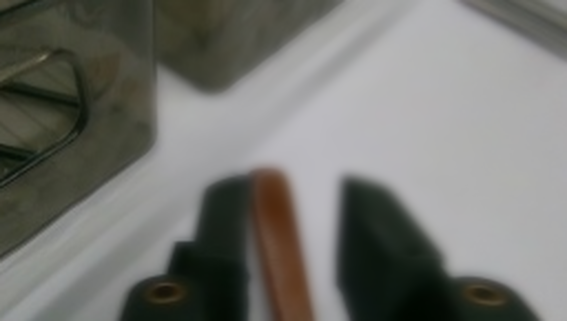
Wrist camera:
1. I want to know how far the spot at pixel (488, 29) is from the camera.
~28.4 cm.
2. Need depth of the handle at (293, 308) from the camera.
~14.8 cm.
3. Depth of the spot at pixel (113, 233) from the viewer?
~16.2 cm.
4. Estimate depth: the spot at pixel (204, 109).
~20.7 cm.
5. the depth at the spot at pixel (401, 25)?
~27.3 cm.
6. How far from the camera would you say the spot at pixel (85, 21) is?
~12.7 cm.
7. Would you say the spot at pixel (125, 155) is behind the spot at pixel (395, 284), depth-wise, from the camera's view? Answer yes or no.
Yes.
